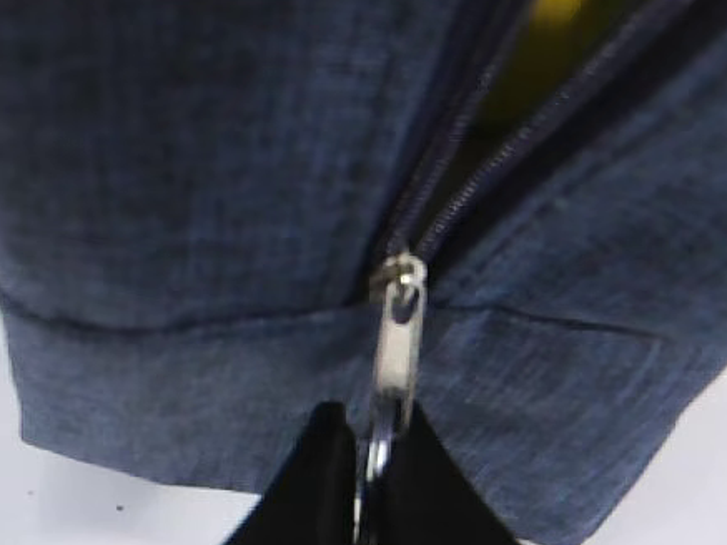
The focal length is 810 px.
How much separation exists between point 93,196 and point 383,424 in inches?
1.93

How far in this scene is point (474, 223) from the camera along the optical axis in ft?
0.301

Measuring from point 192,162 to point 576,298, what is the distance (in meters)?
0.051

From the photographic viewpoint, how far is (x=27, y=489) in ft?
0.587

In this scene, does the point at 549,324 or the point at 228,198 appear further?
the point at 549,324

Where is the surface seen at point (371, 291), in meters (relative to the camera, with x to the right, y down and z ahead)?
(0.001, 0.002, 0.100)

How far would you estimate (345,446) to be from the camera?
0.101 meters

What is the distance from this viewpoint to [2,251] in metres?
0.088

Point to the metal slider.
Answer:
(400, 338)

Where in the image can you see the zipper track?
[506, 157]

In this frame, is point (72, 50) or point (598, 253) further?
point (598, 253)

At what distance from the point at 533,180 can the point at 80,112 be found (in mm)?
43

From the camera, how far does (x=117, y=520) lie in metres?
0.178

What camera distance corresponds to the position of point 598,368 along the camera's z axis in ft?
0.380

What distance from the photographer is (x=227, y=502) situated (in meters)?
0.182

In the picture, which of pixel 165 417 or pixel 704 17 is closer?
pixel 704 17

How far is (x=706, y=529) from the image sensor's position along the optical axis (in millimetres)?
191

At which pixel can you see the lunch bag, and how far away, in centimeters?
(202, 120), 7.2 centimeters

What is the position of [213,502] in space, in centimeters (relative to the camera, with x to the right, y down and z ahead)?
(-3.3, 5.1, 18.2)

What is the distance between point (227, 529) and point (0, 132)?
0.423ft
